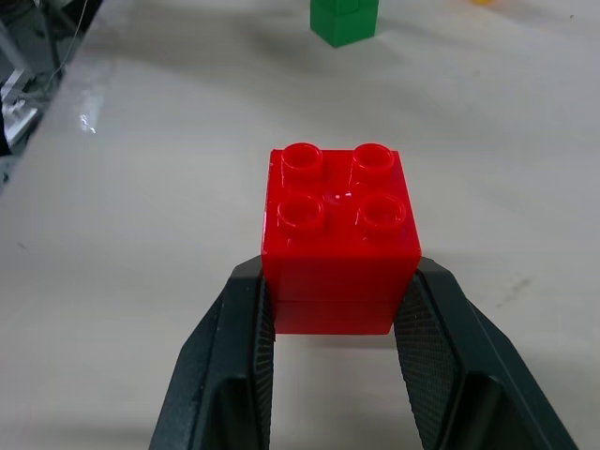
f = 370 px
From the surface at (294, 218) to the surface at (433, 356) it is thirty-seven millimetres.
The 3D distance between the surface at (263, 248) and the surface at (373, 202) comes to twenty-four millimetres.
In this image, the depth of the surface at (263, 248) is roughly seventy-four millimetres.
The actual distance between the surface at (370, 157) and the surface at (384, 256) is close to twenty-seven millimetres.
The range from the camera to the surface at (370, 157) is eighty-seven millimetres.
